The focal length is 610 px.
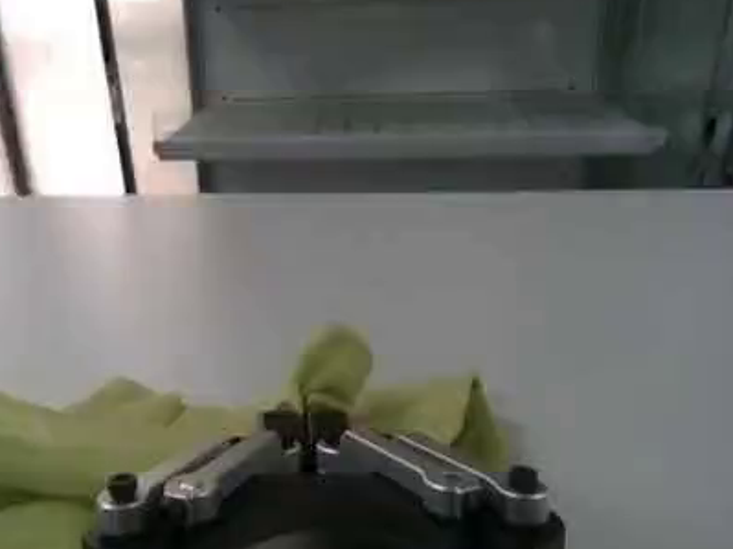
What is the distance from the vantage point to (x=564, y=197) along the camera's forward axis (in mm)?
574

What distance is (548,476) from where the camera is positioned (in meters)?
0.246

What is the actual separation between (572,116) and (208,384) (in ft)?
3.550

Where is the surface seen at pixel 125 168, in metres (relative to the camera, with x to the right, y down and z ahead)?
(-0.427, -0.189, 1.038)

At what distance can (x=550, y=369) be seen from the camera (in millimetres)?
316

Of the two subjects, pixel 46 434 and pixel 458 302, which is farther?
pixel 458 302

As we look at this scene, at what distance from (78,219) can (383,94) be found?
101.2 centimetres

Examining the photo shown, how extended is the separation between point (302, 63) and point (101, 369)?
1229 millimetres

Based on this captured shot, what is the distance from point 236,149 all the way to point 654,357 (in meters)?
0.927

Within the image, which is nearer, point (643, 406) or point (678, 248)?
point (643, 406)

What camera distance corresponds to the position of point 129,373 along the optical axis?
0.306 meters

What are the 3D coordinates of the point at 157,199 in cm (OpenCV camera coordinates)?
(-21.0, -7.5, 58.9)

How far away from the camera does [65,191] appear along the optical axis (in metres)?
1.813

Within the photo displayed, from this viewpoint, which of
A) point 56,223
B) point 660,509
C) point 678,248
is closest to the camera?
point 660,509

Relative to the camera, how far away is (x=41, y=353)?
0.323 m

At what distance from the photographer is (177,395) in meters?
0.283

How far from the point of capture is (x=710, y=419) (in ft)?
0.928

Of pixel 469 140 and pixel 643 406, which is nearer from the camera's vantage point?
pixel 643 406

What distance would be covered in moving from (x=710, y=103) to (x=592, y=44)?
47.0 cm

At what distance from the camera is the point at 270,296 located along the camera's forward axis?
391mm

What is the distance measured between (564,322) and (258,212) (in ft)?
0.961

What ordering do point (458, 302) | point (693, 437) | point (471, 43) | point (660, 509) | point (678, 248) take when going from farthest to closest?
point (471, 43), point (678, 248), point (458, 302), point (693, 437), point (660, 509)

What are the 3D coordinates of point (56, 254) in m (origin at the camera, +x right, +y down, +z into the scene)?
(-0.247, -0.016, 0.457)
